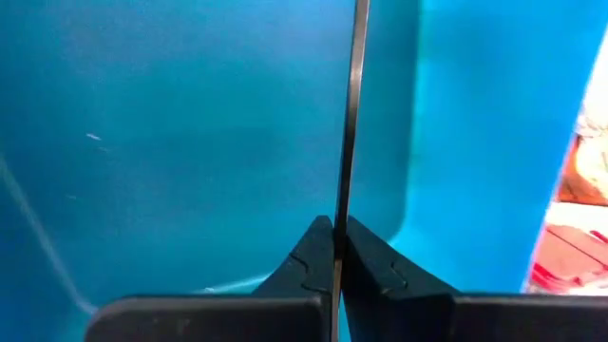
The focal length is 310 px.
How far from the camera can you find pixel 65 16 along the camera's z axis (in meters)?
0.097

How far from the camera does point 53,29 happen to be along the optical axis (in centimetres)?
9.7

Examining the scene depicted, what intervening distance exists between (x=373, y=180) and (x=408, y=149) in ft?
0.078

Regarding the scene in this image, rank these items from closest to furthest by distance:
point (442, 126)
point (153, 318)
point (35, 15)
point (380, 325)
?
point (153, 318), point (380, 325), point (35, 15), point (442, 126)

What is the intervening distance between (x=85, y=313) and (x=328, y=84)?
0.152 m

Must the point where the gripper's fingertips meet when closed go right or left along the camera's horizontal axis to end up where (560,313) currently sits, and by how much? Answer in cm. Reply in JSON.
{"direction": "right", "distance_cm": 1.9}

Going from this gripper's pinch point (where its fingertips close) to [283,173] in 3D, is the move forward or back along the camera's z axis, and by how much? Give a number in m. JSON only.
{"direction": "forward", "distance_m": 0.033}

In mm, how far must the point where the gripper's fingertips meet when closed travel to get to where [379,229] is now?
72

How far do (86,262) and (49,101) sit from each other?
7.1 centimetres

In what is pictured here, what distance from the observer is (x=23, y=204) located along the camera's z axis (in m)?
0.118

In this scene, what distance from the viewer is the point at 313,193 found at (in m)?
0.151

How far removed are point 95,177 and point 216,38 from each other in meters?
0.071

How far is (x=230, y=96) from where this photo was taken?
4.80 inches

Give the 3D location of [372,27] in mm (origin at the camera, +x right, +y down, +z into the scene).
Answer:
(27, -60, 126)

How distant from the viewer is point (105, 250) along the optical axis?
0.439ft

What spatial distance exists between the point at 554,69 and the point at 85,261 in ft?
0.661

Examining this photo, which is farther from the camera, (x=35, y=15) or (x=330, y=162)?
(x=330, y=162)

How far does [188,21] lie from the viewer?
10.7cm

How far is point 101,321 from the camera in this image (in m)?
0.035

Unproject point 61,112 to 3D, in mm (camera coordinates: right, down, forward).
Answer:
(-86, -22, 106)

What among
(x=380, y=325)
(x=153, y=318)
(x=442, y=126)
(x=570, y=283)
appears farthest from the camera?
(x=570, y=283)

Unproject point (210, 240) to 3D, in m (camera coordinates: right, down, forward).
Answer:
(-0.046, 0.032, 0.147)

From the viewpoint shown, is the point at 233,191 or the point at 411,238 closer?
the point at 233,191

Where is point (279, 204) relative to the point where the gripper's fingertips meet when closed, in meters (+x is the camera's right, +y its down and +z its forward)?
(-0.023, -0.004, 0.040)

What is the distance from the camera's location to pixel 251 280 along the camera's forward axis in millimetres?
163

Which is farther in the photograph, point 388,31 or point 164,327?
point 388,31

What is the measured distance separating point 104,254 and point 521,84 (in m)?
0.187
